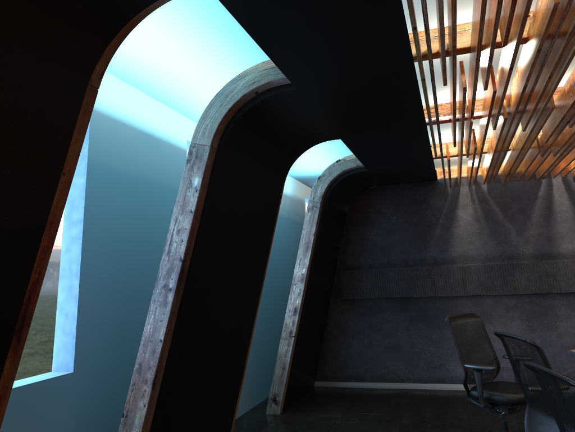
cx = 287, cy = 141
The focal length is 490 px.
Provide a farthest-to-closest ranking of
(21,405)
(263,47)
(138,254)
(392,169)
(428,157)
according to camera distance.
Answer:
(392,169)
(428,157)
(138,254)
(21,405)
(263,47)

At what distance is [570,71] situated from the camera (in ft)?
16.5

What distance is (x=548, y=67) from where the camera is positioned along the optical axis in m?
3.35

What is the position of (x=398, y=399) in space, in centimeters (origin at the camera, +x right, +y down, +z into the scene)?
(151, 351, 673)

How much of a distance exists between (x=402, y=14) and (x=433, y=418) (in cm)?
511

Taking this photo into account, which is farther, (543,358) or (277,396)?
(277,396)

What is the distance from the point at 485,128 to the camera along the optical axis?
180 inches

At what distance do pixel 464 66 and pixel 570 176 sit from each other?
3806 millimetres

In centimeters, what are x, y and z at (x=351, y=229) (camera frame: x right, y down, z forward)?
(106, 144, 817)

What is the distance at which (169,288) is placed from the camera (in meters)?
3.53

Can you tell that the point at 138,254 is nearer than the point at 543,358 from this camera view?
No

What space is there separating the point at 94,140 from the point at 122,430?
224 cm

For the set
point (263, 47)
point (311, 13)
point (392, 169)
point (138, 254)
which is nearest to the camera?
point (311, 13)

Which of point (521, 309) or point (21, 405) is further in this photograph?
point (521, 309)

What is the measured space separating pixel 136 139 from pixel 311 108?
6.04 ft

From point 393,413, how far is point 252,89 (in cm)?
467

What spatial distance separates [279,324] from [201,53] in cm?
534

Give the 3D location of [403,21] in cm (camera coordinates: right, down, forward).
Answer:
(66, -68, 278)

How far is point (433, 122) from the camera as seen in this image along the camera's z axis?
4889mm

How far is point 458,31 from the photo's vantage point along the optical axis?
3321mm

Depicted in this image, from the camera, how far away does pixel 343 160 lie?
267 inches

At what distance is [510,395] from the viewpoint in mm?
4372

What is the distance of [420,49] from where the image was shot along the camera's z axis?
3186 millimetres
